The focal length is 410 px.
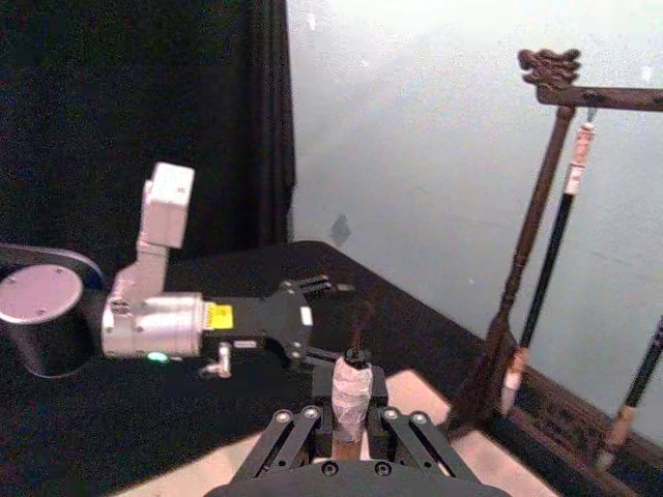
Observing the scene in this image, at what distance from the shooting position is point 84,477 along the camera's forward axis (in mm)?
357

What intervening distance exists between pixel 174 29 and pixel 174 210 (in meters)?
0.709

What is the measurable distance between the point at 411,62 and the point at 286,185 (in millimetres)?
453

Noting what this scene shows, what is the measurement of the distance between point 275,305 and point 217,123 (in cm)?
63.6

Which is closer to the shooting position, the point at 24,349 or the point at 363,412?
the point at 363,412

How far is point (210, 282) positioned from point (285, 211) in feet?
1.134

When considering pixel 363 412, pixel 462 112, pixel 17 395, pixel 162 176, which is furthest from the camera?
pixel 462 112

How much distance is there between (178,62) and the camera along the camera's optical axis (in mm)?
811

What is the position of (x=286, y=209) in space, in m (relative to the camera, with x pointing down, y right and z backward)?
(-0.098, -0.106, -1.018)

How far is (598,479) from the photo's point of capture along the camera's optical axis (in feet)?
1.041

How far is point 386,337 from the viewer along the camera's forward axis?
59.0 centimetres

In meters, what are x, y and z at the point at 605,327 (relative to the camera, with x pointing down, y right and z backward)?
(0.088, 0.310, -0.454)

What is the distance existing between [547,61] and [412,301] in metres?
0.450

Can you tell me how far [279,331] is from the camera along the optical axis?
0.359m

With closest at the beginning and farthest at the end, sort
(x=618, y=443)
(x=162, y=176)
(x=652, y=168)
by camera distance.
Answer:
1. (x=162, y=176)
2. (x=618, y=443)
3. (x=652, y=168)

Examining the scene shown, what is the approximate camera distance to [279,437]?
0.123 meters

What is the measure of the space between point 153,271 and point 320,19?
26.89 inches

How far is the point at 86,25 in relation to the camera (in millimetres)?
713

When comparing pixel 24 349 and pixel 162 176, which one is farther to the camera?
pixel 24 349

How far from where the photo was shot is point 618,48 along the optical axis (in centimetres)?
39.6

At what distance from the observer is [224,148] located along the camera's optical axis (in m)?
0.913

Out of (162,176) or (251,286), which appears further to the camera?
(251,286)

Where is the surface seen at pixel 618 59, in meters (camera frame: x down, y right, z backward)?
(-0.187, 0.285, -0.398)
